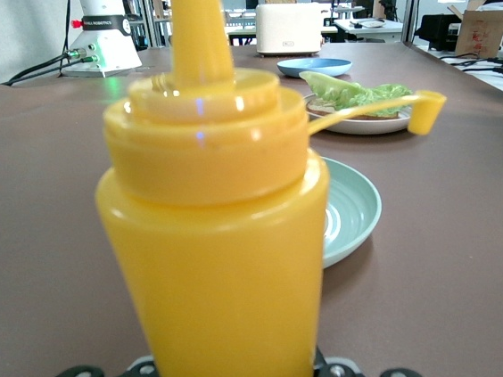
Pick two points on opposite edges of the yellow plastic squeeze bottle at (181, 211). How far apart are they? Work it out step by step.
Actual size ≈ 4.8 cm
Endpoints: (97, 206), (323, 222)
Size in the image = √((323 - 97)² + (222 - 206)²) = 227 px
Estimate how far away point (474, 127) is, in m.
0.513
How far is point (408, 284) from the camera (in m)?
0.231
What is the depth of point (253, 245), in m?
0.066
